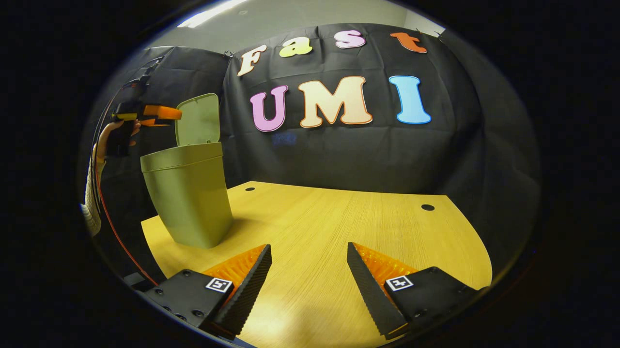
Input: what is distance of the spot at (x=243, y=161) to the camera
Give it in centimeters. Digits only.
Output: 99.2
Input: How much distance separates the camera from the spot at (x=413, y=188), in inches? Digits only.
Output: 23.2
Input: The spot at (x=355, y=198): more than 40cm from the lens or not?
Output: Yep
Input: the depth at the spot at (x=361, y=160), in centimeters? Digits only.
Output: 66.0
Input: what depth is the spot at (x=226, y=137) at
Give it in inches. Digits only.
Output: 39.5
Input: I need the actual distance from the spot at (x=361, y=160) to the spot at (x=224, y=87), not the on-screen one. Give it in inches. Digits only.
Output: 47.1
